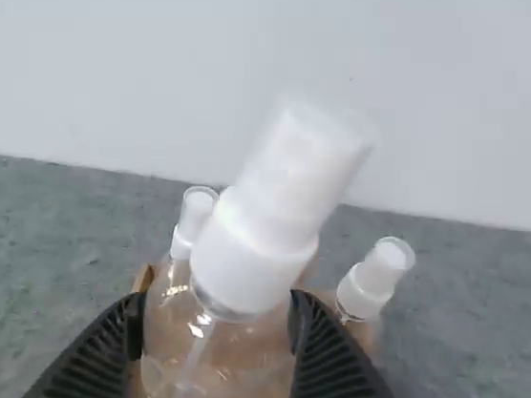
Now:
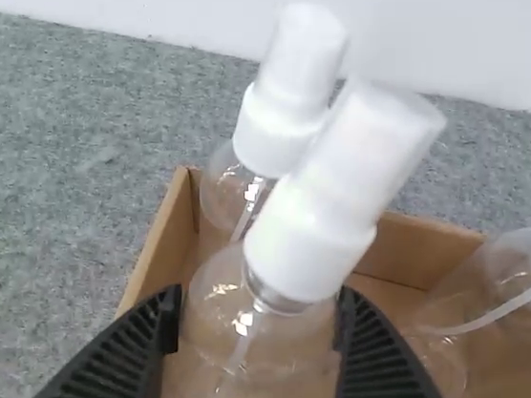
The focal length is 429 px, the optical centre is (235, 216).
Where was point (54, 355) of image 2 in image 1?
hidden
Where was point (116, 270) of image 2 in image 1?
hidden
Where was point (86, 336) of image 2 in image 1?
hidden
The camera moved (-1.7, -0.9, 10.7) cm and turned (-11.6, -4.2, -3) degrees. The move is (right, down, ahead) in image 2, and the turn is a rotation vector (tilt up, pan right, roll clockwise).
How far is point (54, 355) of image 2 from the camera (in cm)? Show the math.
Match in image 1: hidden, so can't triangulate
Estimated depth: about 18.1 cm
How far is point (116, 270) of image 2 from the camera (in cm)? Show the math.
Match in image 1: hidden, so can't triangulate
Estimated depth: about 20.3 cm
